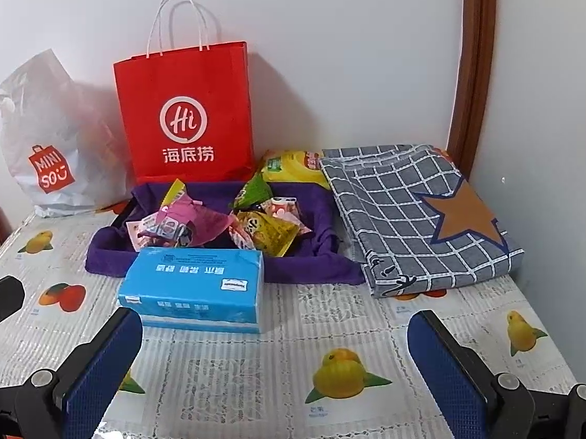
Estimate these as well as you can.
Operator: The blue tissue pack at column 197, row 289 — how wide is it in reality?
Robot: 93 mm
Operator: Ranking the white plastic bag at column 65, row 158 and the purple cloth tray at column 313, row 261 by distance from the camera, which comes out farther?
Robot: the white plastic bag
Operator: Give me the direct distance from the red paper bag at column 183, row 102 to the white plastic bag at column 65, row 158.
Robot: 244 mm
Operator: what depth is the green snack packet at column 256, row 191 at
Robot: 512 mm
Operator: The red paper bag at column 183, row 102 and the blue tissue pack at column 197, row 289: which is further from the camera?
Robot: the red paper bag
